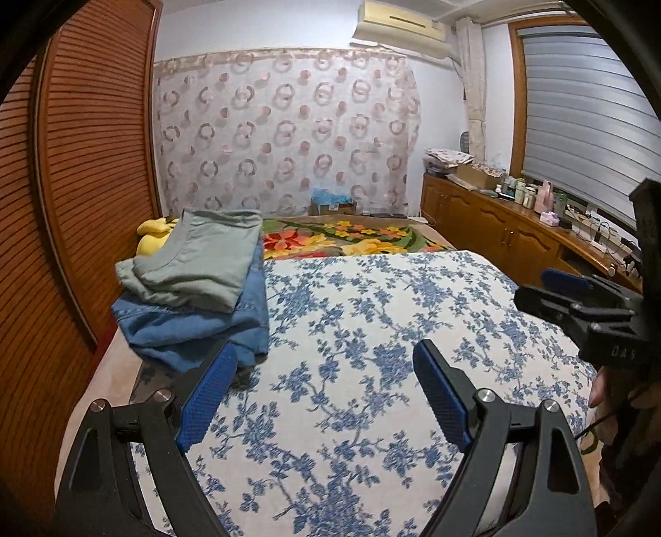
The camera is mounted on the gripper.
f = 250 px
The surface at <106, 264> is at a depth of 24.9 in.
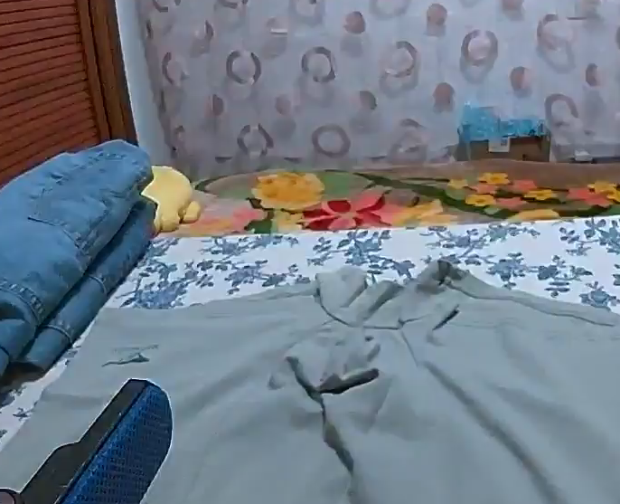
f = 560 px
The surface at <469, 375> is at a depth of 13.4 in.
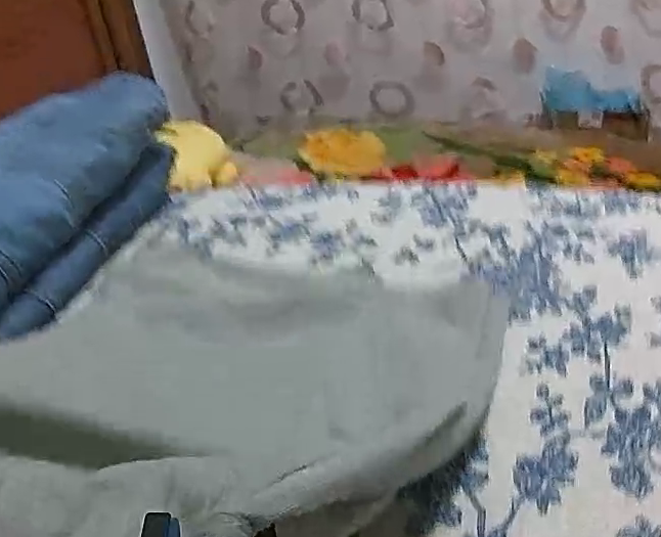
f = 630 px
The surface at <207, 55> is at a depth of 85.6 in.
